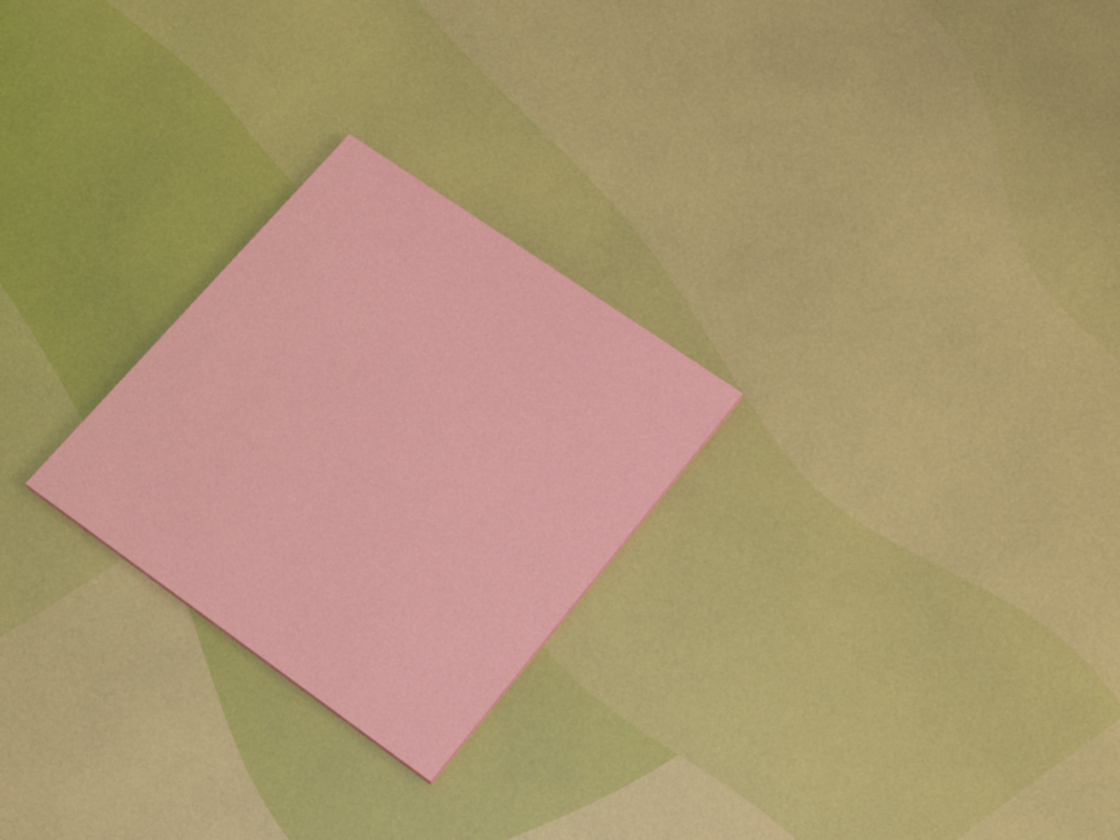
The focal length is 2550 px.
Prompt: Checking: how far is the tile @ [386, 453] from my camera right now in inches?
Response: Around 15.9in.

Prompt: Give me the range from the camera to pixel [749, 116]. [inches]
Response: I'd say 17.1in.

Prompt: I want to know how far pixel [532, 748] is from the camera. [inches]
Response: It's about 15.2in away.

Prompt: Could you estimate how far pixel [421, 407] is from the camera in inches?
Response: 16.1in, roughly.

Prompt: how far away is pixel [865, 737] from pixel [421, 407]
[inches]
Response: Best guess: 3.4in.

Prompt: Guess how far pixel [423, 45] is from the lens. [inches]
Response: 17.4in from the camera.

